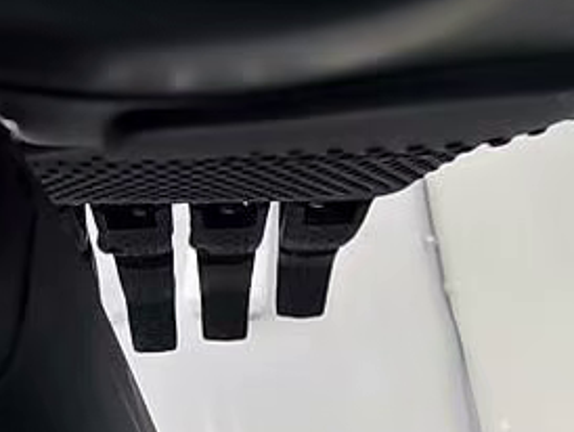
What is the true 3D distance from point (149, 298) to point (208, 273)? Give it in centimeters. Digits only. Answer: 1.8
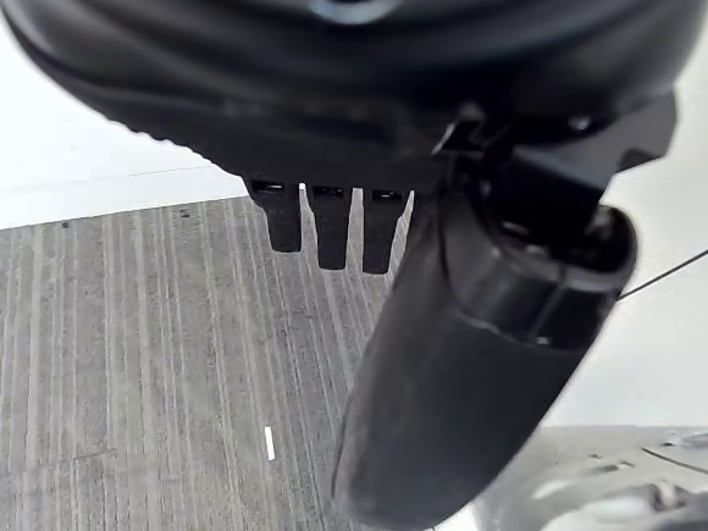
What is the true 3D distance from point (116, 145) to point (582, 526)? Give it in centimeters. Digits only. Answer: 74.0
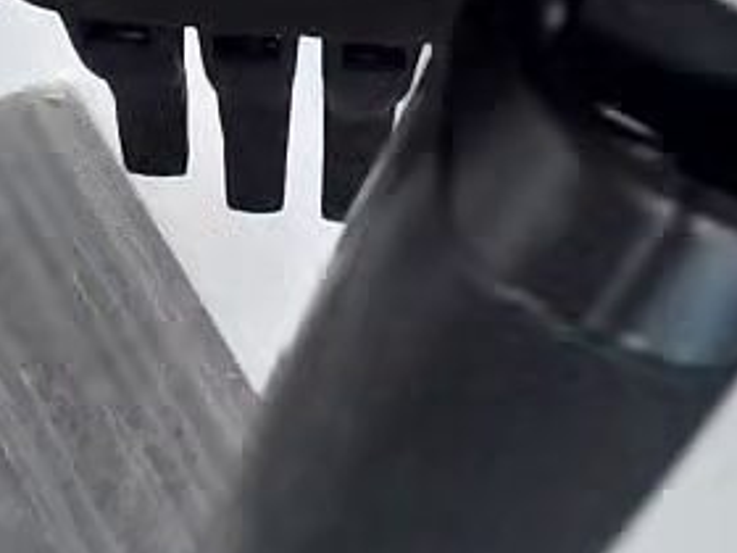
What is the true 3D distance from point (222, 406) to point (48, 525)? Give it in centimeters. Digits only. Answer: 14.6
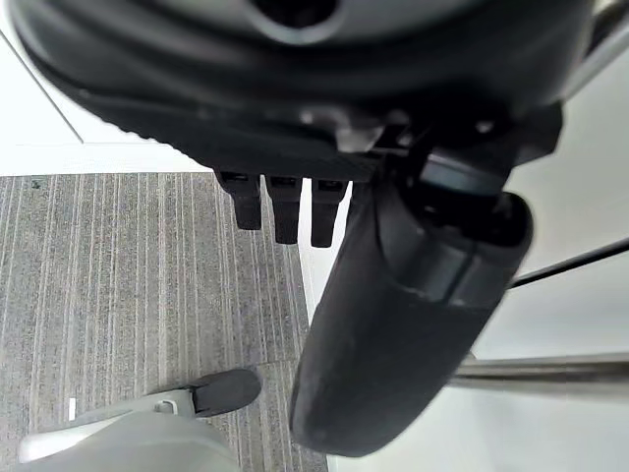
What is the true 3D distance from point (173, 166) to point (181, 190)? Give it in centimeters. Digits only. Answer: 5.7
